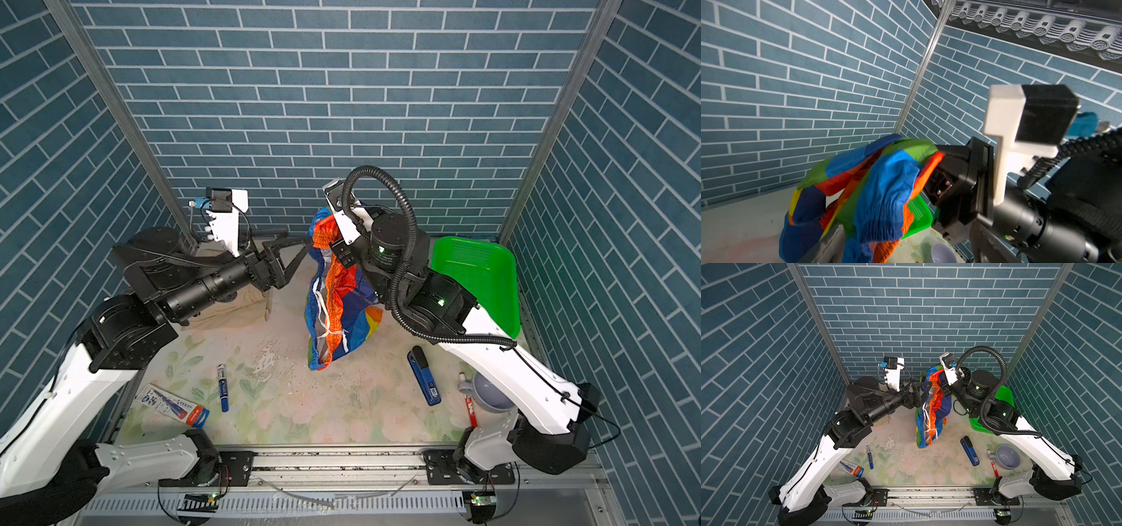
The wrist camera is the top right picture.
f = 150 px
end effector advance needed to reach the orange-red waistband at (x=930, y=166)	4.9 cm
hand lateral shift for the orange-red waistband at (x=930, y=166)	2.4 cm right
